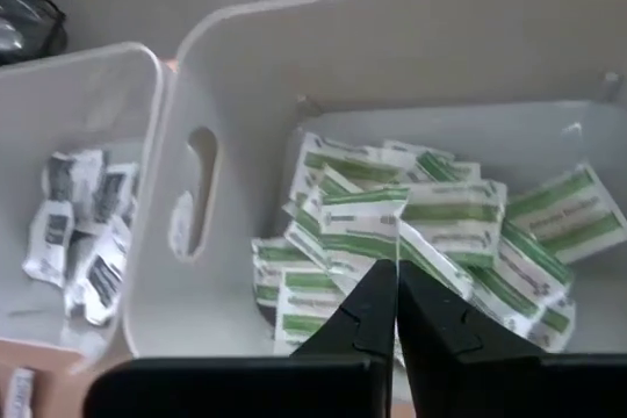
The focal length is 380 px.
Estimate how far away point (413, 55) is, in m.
0.154
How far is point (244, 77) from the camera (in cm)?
17.1
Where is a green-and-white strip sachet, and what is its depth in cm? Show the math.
Position in the image: (568, 213)
Opposite edges: (549, 181), (586, 256)
Span in pixels = sqrt((586 - 549)^2 + (256 - 181)^2) = 84 px
Real span: about 3.4 cm
Depth = focal length * real span / span in pixels = 380 * 3.4 / 84 = 15.4 cm
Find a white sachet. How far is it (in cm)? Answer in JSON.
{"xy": [23, 375], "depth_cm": 25.3}
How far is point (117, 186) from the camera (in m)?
0.255
